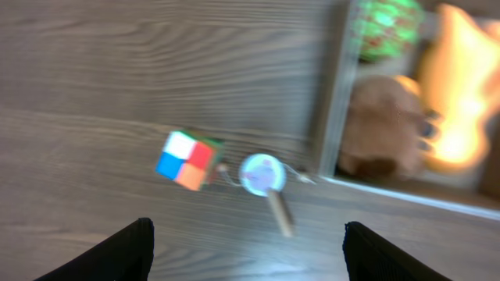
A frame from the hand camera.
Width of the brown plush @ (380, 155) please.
6.2 cm

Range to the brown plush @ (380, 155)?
18.9 cm

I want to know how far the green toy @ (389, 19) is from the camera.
21.9 cm

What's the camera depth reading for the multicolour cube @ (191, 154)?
26.8 cm

